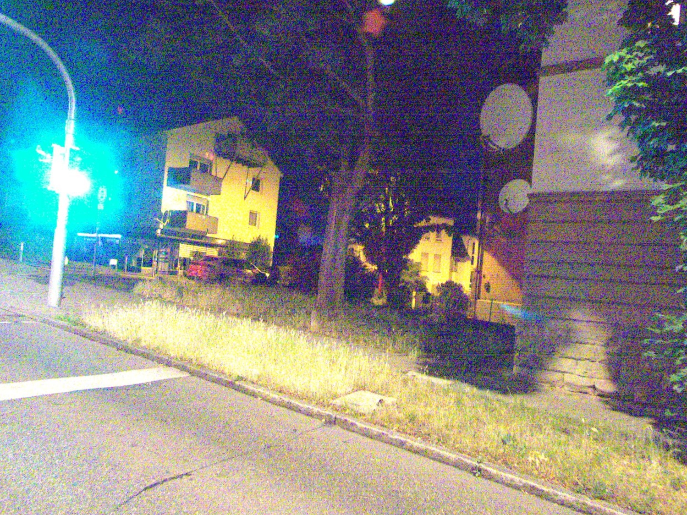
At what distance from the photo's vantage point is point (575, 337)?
21.7 feet

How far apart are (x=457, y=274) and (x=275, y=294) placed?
102 feet

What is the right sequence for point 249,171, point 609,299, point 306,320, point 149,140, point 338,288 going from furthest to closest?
point 249,171 > point 149,140 > point 338,288 > point 306,320 > point 609,299

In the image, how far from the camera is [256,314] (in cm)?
1108

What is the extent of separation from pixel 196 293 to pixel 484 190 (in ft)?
49.8

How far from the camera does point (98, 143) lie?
34.0m

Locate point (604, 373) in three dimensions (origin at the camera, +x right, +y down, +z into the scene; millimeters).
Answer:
(3821, 1628, 6413)

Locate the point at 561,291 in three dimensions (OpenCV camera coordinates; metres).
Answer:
(3.38, 0.51, 6.87)

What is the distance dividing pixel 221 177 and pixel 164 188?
4.81m

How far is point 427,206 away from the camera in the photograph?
21.6 meters

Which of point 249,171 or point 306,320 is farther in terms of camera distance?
point 249,171

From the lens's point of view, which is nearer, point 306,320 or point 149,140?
point 306,320

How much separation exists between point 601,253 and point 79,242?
3726cm

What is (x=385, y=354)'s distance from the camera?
8.17 meters

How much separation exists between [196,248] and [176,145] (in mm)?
6800

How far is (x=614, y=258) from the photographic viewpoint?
651 cm

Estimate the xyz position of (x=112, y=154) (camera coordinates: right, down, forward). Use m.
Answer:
(-16.51, -7.08, 33.47)

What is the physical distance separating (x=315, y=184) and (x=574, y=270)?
57.6ft

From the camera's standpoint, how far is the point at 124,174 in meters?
32.5

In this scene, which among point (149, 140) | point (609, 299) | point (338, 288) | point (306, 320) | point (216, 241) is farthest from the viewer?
point (216, 241)

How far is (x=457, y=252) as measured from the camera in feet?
141

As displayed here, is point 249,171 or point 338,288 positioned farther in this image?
point 249,171

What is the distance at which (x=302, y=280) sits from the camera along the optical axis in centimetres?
2081
